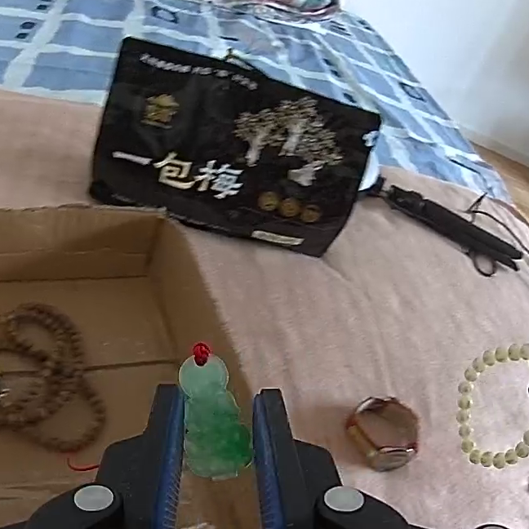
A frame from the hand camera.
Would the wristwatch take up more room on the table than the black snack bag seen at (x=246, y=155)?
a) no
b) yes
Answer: a) no
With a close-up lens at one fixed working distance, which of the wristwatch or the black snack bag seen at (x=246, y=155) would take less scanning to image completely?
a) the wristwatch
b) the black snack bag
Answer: a) the wristwatch
